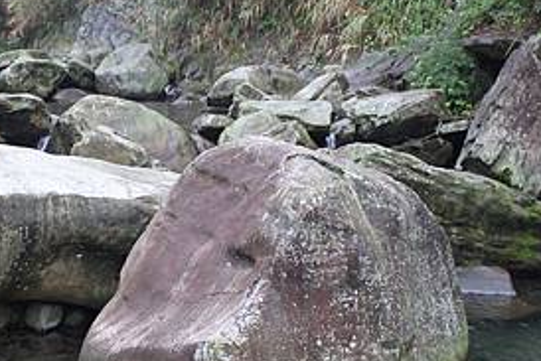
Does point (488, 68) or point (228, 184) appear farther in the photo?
point (488, 68)

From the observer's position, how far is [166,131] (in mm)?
9735

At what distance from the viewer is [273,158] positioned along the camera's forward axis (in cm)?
509

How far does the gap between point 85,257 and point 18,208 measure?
0.58 meters

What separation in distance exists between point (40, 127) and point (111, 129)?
1.10 meters

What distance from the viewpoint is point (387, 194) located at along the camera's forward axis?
5.23 meters

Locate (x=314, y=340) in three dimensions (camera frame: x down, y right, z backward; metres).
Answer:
(0.82, 0.23, -4.53)

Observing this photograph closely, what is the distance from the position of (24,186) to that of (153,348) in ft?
5.50

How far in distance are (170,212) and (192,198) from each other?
0.53ft

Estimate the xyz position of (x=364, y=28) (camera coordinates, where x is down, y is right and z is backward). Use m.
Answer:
(-2.18, 1.34, -13.11)

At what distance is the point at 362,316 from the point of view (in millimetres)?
4712

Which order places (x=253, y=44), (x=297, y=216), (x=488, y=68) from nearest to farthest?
(x=297, y=216)
(x=488, y=68)
(x=253, y=44)

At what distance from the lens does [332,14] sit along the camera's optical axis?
13822mm

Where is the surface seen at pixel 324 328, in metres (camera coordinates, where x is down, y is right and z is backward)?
(0.77, 0.28, -4.58)

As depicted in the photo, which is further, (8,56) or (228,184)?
(8,56)

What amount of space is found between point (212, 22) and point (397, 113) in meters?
7.93

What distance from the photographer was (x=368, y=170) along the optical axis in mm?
5424

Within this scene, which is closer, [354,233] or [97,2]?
[354,233]

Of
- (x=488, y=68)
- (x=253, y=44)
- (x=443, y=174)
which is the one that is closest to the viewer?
(x=443, y=174)

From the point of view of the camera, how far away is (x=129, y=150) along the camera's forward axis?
26.4 ft

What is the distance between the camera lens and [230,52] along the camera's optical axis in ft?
51.6

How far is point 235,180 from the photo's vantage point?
5.15 meters

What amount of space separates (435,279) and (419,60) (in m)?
5.29
